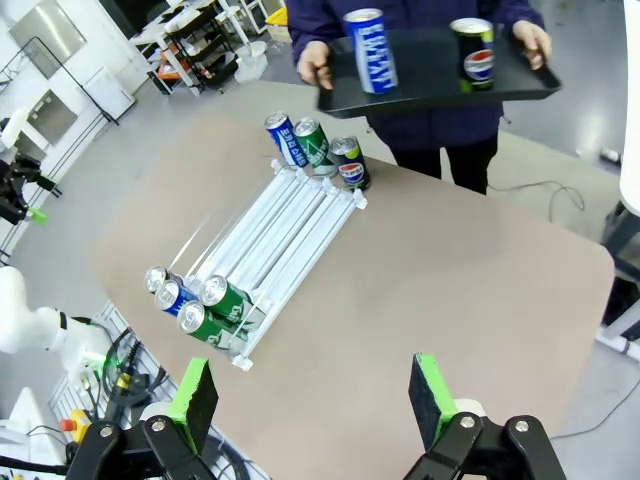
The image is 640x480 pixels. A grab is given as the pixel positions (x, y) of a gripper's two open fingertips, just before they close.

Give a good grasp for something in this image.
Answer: [[446, 41], [499, 43]]

